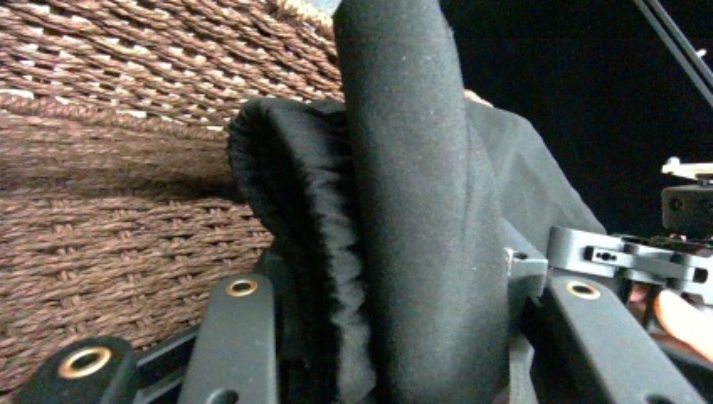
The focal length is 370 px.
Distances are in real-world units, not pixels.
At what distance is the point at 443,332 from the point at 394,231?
2.0 centimetres

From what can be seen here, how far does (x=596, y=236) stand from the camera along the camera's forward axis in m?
0.207

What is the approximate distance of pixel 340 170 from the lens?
7.3 cm

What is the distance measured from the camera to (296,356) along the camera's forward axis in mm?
77

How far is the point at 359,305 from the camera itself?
0.222 ft

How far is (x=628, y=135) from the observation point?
1.073m

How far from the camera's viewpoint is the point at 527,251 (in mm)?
78

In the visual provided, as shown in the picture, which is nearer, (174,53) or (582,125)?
(174,53)

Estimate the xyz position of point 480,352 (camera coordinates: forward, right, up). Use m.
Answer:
(0.065, 0.022, -0.027)

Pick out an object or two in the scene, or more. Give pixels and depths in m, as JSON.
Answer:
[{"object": "cloth", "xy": [404, 234], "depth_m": 0.063}]

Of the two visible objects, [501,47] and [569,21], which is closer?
[569,21]

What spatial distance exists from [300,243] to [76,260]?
5.66 inches

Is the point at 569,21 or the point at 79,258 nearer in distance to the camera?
the point at 79,258

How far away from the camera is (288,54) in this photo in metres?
0.200

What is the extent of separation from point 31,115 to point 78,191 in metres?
0.044

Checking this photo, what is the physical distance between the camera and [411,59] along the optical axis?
2.32 inches

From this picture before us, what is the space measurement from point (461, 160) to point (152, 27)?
6.32 inches

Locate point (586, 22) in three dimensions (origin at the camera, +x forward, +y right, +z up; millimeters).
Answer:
(1123, 711, 557)
